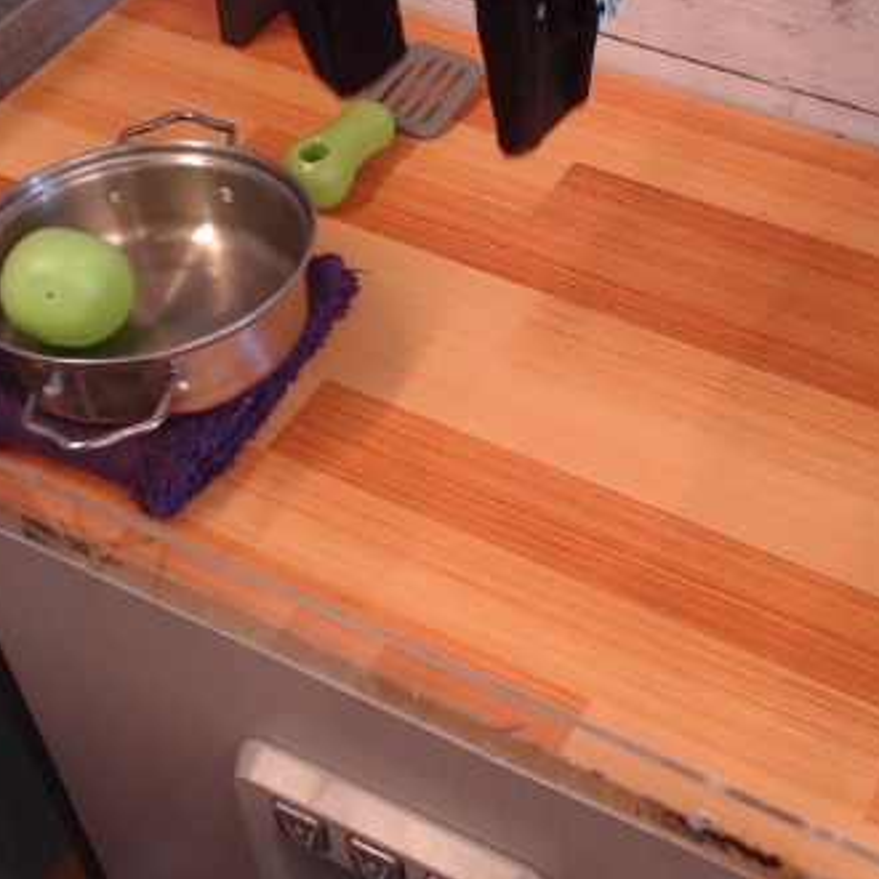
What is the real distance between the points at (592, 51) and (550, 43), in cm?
2.4
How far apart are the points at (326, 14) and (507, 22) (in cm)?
6.1
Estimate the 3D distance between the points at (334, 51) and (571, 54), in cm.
6.1
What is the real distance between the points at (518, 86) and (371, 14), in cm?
6.2
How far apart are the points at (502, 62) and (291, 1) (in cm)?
6.3
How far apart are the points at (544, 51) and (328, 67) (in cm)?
7.2
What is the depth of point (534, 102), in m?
0.36
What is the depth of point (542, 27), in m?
0.35
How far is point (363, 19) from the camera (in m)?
0.40
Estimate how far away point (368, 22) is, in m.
0.40
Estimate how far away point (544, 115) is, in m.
0.37
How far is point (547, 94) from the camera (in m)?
0.38
